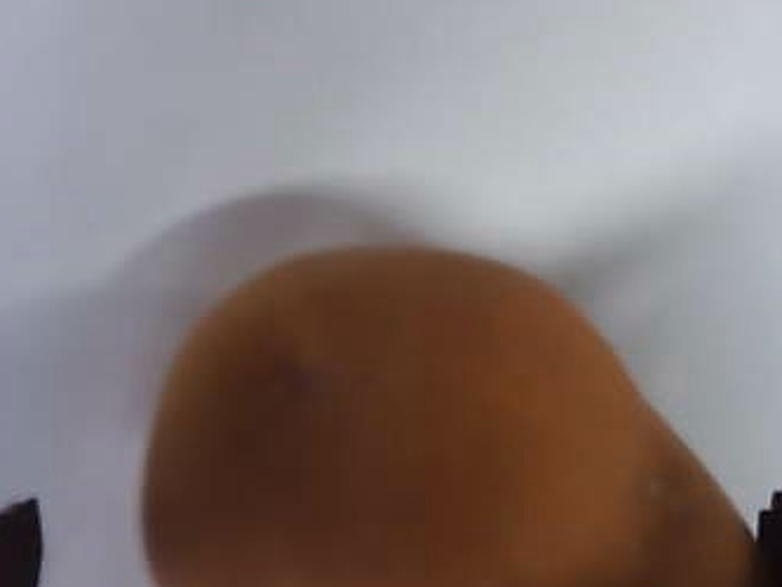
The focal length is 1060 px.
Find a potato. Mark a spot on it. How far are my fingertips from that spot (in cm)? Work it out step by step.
Where the fingertips would meet: pixel (404, 534), depth: about 13.3 cm
Potato: pixel (447, 564), depth: about 10.1 cm
Forward = object depth - fingertip depth = 10.1 - 13.3 = -3.2 cm
Right of the fingertips: about 0.4 cm
Down from the fingertips: about -0.4 cm
Straight-line distance = sqrt(forward^2 + right^2 + down^2) = sqrt((-3.2)^2 + 0.4^2 + (-0.4)^2) = 3.2 cm
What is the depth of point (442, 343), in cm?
11.1
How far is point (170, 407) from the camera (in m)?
0.120
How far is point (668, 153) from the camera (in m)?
0.170
